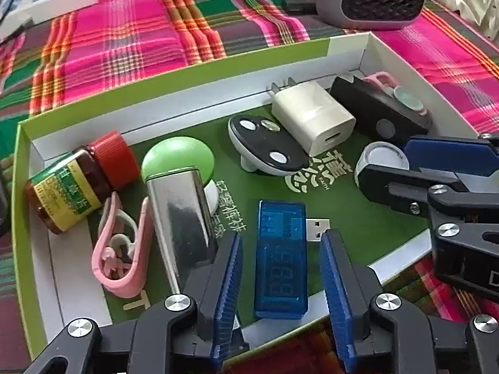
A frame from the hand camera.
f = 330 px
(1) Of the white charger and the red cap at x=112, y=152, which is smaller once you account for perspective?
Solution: The red cap
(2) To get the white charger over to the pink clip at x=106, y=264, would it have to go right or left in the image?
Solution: Left
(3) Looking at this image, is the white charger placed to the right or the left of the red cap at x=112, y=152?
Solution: Right
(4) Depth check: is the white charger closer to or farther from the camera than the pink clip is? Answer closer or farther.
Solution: Farther
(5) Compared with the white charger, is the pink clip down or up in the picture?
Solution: Down
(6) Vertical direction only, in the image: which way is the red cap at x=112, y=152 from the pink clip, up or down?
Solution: Up
